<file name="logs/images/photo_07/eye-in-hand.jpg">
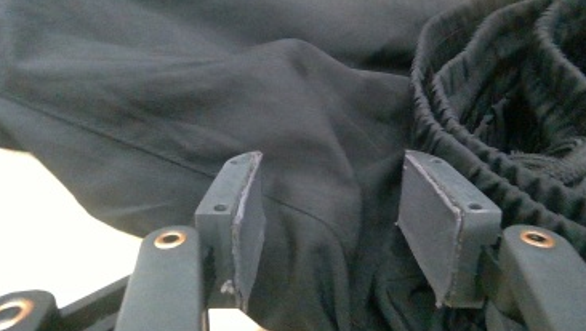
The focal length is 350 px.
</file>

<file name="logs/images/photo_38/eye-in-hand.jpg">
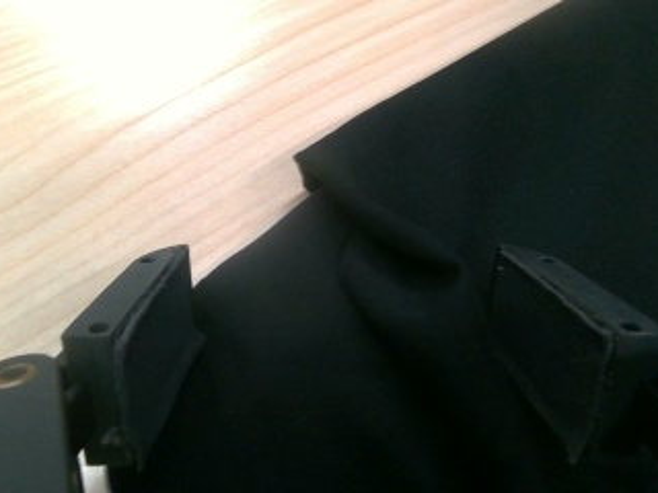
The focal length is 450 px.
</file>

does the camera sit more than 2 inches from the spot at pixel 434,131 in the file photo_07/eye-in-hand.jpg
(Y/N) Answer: Y
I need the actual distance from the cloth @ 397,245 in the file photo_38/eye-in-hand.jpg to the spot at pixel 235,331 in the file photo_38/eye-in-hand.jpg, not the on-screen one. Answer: 1.8 inches
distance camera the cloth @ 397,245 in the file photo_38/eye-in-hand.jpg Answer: 4.6 inches
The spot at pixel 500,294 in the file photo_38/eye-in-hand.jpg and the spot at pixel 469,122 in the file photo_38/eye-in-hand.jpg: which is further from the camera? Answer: the spot at pixel 469,122 in the file photo_38/eye-in-hand.jpg
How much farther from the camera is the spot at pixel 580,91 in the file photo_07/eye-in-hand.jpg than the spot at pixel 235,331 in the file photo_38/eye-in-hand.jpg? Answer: 1.6 inches
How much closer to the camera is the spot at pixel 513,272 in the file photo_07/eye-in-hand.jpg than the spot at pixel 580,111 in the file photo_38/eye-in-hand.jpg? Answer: 4.8 inches
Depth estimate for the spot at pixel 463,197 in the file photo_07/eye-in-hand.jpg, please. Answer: 3.0 inches
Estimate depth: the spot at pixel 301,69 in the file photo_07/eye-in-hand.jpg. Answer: 7.0 inches
